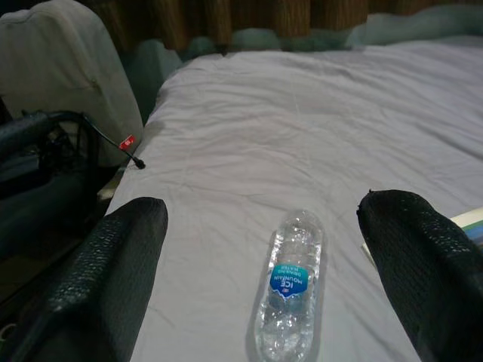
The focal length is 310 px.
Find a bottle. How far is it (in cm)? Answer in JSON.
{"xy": [290, 283], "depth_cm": 30.9}
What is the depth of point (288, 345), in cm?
28.7
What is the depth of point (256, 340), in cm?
29.5
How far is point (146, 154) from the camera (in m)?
0.601
